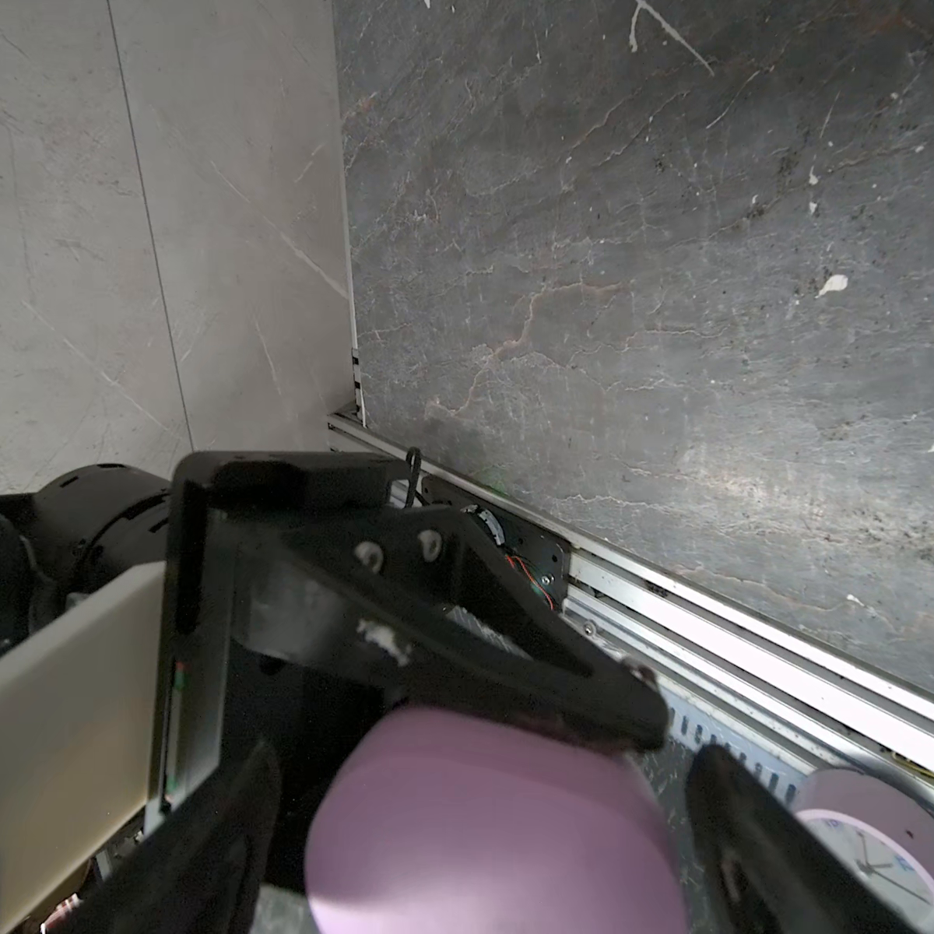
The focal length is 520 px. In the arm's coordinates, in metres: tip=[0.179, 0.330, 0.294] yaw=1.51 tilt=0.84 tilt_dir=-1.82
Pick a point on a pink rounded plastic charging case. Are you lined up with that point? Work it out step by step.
Pink rounded plastic charging case: at (490, 816)
Going straight down, the gripper lands at: (479, 767)
Offset right in the picture ≈ 0.012 m
Offset up in the picture ≈ 0.006 m (as if seen from straight overhead; perspective puts the point's pixel below the landing spot)
Picture right, in the arm's axes = (cos(yaw), sin(yaw)) = (cos(1.51), sin(1.51)) = (0.061, 0.998)
Picture up, in the arm's axes = (-sin(yaw), cos(yaw)) = (-0.998, 0.061)
Move = offset right × picture right + offset up × picture up = 0.012 × (0.061, 0.998) + 0.006 × (-0.998, 0.061) = (-0.005, 0.012) m
New position = tip + move = (0.179, 0.330) + (-0.005, 0.012) = (0.174, 0.342) m
Length of the move = √((-0.005)² + 0.012²) = 0.013 m
Lined up (within 0.02 m)? 0.013 < 0.02, so yes
